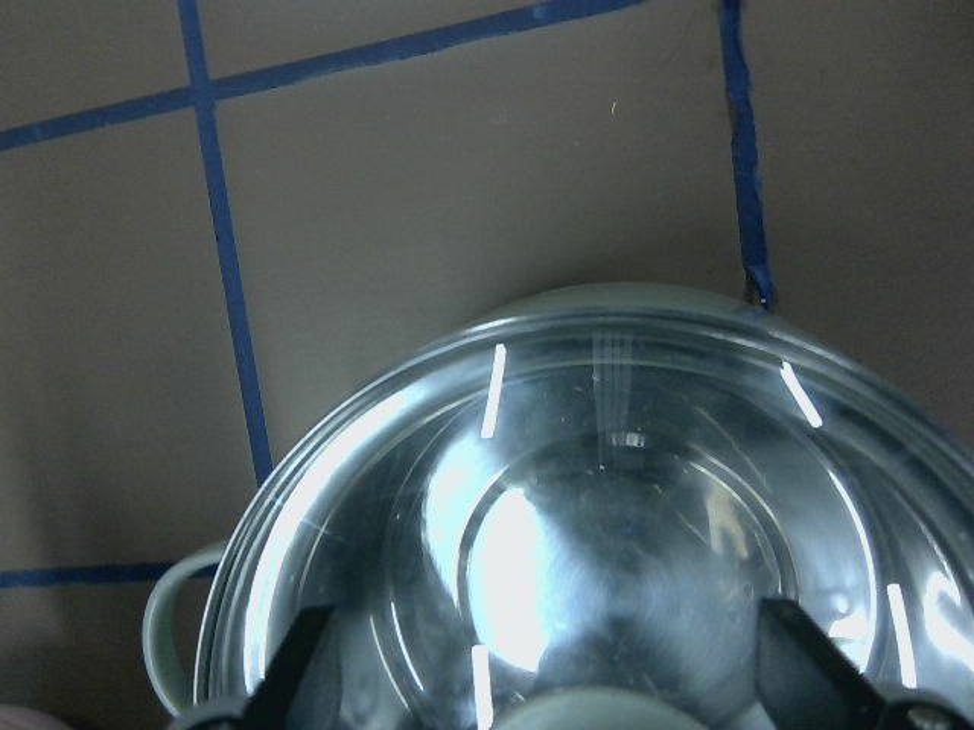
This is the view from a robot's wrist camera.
### If the gripper moves 0.08 m in the direction it points, is it still short of the lid located at (566, 501), or not? (yes/no)
Yes

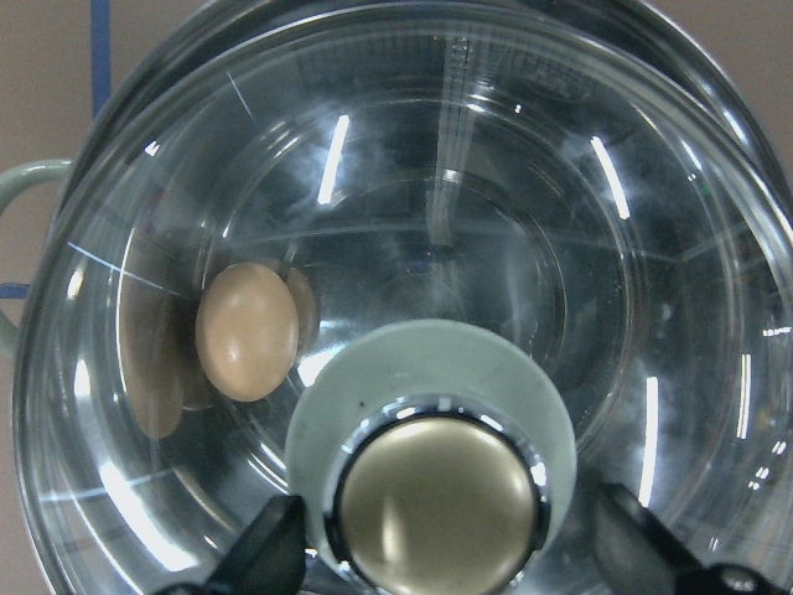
### If the gripper moves 0.052 m in the direction it points, is it still short of the lid located at (475, 166), or not? (yes/no)
Yes

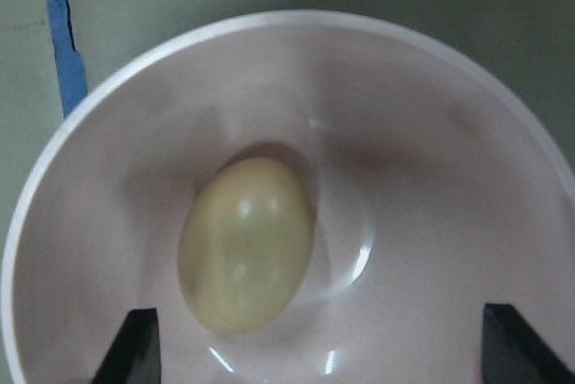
### If the gripper moves 0.01 m in the direction it points, is it still short of the egg located at (247, 236), or not? (yes/no)
Yes

